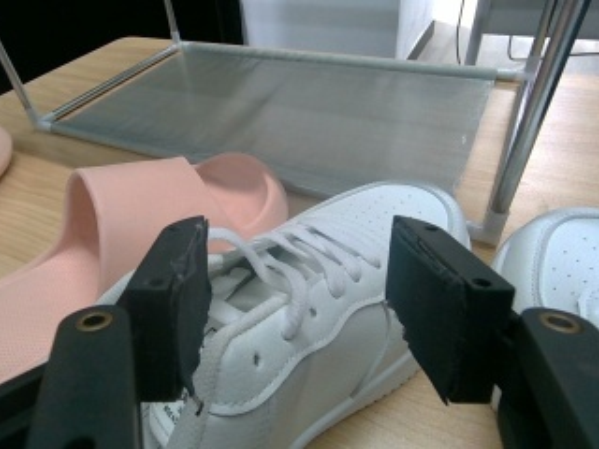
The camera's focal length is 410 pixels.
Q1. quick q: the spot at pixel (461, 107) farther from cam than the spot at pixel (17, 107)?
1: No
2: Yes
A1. 1: No

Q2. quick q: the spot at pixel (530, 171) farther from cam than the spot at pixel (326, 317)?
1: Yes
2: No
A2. 1: Yes

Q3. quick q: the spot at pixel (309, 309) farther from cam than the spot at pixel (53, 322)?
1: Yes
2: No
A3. 2: No

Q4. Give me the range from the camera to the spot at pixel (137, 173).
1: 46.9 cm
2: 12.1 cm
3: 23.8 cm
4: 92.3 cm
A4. 3: 23.8 cm

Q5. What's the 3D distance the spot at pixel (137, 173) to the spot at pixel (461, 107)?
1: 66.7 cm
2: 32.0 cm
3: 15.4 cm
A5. 2: 32.0 cm

